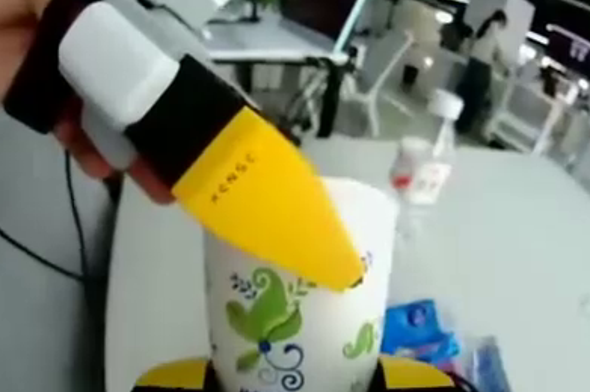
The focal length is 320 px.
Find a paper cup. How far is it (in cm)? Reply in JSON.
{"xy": [293, 341], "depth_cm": 7.8}
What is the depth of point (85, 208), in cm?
29.7
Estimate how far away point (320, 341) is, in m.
0.079
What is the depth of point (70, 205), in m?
0.279
